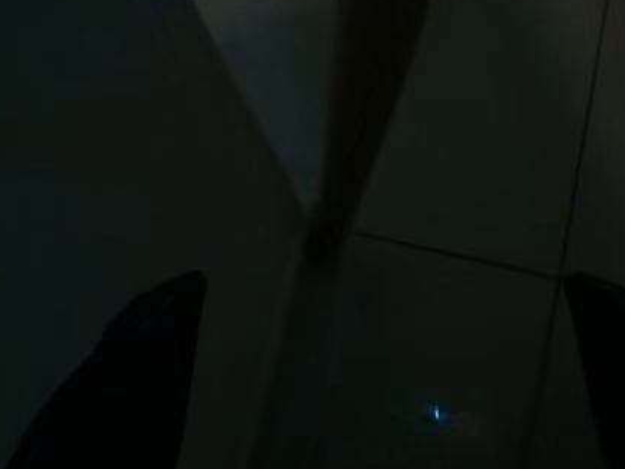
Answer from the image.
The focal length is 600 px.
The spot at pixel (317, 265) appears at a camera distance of 680 millimetres.
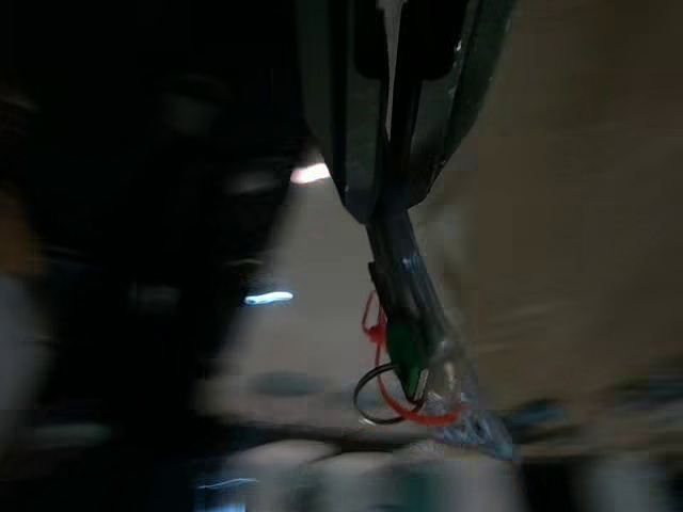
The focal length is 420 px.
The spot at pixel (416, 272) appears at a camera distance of 100 millimetres.
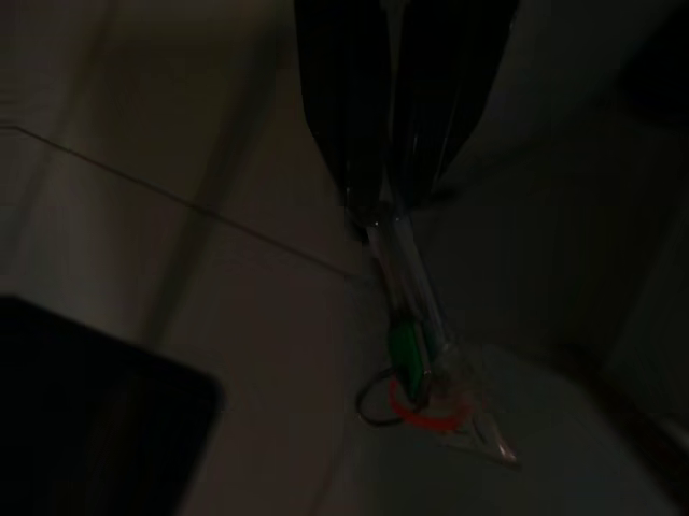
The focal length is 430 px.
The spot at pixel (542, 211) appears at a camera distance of 793 millimetres.
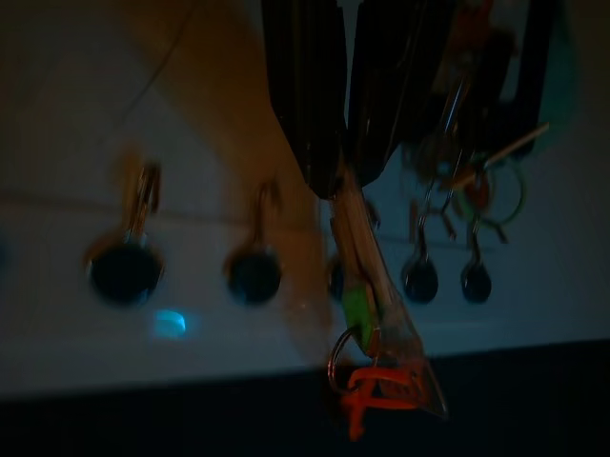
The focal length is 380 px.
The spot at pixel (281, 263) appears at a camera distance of 149 millimetres.
